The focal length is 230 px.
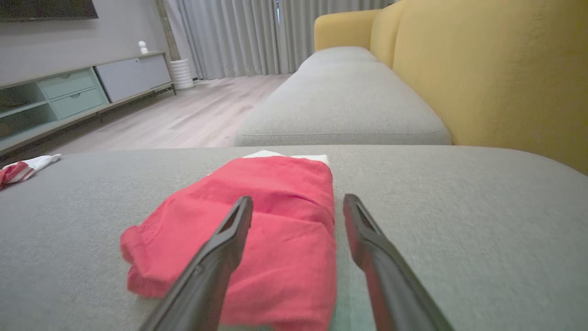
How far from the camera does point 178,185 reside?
30.7 cm

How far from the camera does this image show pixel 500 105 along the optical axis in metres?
0.426

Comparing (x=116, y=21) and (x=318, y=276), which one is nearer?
(x=318, y=276)

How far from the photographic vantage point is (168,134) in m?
1.643

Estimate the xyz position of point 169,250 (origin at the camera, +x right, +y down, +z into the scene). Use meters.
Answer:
(-0.084, 0.045, 0.152)

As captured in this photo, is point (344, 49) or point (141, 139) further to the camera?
point (344, 49)

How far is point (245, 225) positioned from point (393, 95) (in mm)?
729

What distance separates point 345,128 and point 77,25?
114.13 inches

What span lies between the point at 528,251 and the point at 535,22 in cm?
41.2

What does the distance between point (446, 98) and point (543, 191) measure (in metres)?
0.439

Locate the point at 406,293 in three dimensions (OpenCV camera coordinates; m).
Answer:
(0.031, 0.030, 0.062)

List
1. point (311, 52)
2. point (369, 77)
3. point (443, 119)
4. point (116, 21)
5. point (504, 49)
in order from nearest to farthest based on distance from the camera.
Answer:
point (504, 49)
point (443, 119)
point (369, 77)
point (116, 21)
point (311, 52)

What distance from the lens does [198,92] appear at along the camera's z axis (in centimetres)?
284.1

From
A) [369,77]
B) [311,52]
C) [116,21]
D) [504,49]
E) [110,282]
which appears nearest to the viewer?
[110,282]

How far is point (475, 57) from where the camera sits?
47.6 centimetres

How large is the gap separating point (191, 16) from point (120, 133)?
8.310 feet

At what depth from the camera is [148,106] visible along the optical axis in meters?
2.422

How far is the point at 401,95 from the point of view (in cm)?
68.7

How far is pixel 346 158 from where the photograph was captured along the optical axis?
1.127ft

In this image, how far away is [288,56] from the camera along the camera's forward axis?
335.4 centimetres

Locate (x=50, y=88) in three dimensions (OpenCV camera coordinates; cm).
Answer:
(-177.4, -69.6, 154.8)

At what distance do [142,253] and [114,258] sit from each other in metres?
0.094
